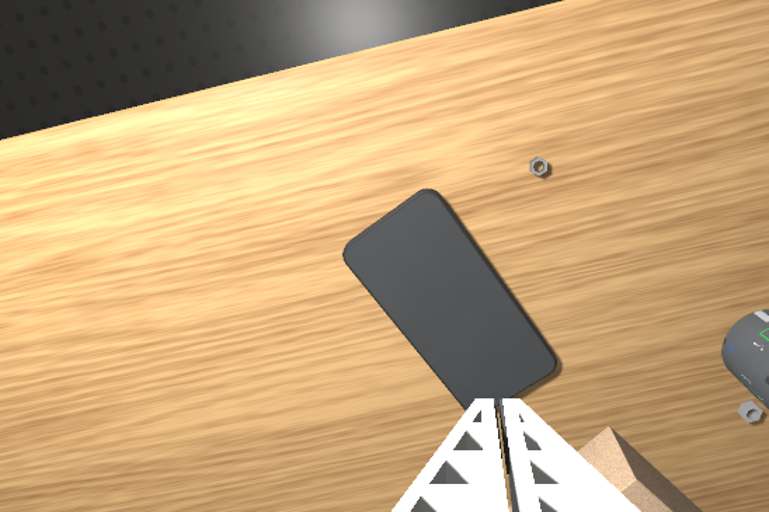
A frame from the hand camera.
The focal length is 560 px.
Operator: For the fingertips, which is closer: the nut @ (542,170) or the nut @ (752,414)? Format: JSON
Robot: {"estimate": "nut @ (542,170)"}
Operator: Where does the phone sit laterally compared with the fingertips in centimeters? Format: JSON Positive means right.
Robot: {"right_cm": -1.6}
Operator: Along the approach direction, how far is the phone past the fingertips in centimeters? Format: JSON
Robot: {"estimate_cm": 20.4}
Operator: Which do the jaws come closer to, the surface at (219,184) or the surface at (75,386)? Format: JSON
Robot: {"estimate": "surface at (219,184)"}
